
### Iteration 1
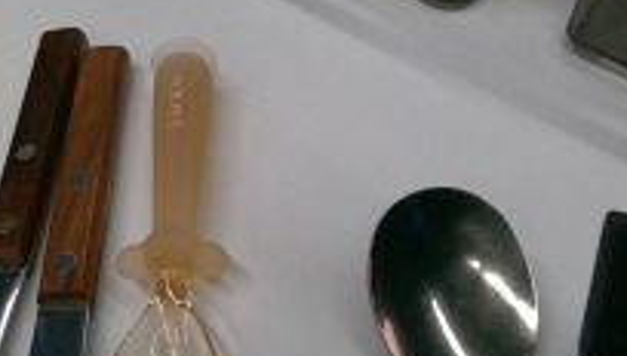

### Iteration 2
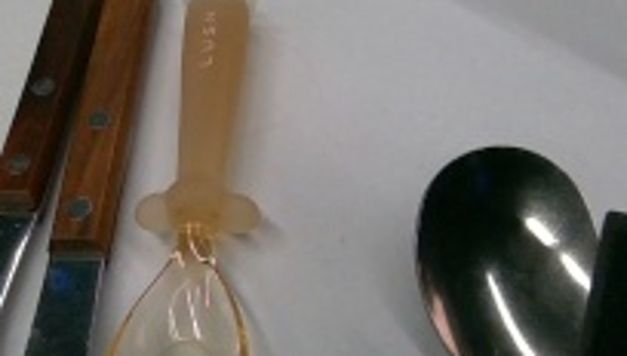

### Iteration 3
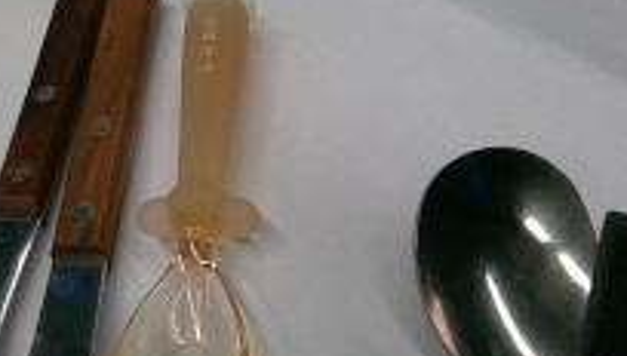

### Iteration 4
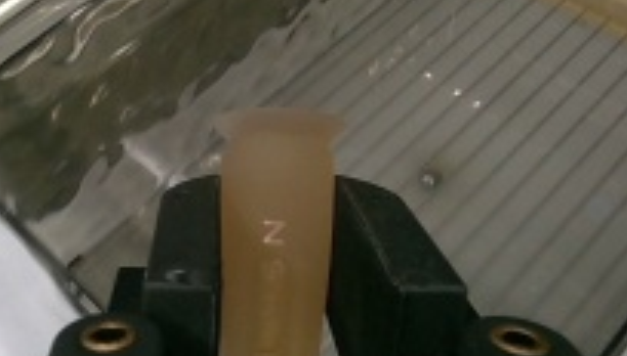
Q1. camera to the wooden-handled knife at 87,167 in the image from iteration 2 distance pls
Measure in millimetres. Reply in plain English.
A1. The wooden-handled knife at 87,167 in the image from iteration 2 appears at a camera distance of 150mm.

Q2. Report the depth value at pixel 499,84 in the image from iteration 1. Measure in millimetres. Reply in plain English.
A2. The depth at pixel 499,84 in the image from iteration 1 is 209mm.

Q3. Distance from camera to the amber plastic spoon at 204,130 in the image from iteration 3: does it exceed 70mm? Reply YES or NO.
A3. YES.

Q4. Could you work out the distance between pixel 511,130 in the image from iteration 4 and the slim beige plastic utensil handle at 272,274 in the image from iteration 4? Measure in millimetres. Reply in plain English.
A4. Taking depth into account, pixel 511,130 in the image from iteration 4 and the slim beige plastic utensil handle at 272,274 in the image from iteration 4 are 209mm apart.

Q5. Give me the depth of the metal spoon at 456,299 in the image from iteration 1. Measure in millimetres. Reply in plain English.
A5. In camera coordinates, the metal spoon at 456,299 in the image from iteration 1 has a depth of 144mm.

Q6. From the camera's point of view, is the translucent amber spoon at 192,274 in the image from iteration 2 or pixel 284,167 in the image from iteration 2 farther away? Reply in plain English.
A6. Depth comparison of pixel 284,167 in the image from iteration 2 and the translucent amber spoon at 192,274 in the image from iteration 2: the farther is pixel 284,167 in the image from iteration 2.

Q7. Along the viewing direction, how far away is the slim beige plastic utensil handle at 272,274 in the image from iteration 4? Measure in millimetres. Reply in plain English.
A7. Along the camera's viewing axis, the slim beige plastic utensil handle at 272,274 in the image from iteration 4 is 86mm out.

